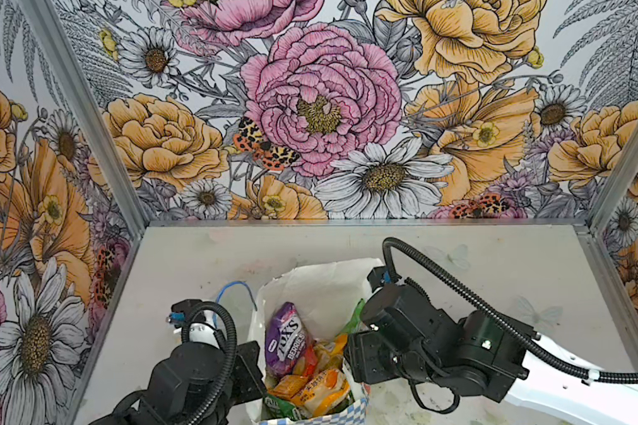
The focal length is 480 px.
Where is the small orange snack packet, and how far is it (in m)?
(288, 388), 0.799 m
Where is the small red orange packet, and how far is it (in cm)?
(310, 362), 82.9 cm
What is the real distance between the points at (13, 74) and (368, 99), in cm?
63.4
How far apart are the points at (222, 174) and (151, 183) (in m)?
0.178
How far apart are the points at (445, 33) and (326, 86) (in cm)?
25.2
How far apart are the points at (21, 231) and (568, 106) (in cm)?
109.1
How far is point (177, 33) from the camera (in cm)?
89.7
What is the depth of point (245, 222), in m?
1.254
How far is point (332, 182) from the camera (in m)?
1.170
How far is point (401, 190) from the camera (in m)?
1.198
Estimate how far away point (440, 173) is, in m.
1.164
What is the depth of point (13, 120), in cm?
79.6
